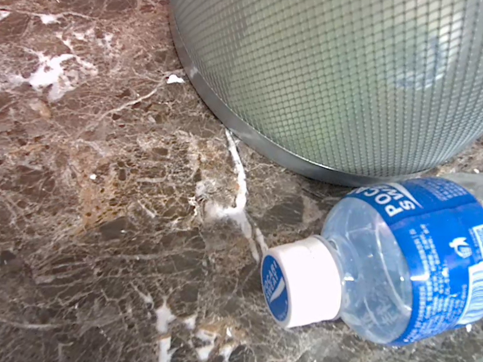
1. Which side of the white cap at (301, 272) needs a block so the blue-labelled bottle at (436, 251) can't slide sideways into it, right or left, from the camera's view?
right
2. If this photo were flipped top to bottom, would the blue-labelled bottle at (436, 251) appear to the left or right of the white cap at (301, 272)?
right
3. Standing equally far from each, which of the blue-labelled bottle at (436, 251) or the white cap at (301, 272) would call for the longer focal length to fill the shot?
the white cap
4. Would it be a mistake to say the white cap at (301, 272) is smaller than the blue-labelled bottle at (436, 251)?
no
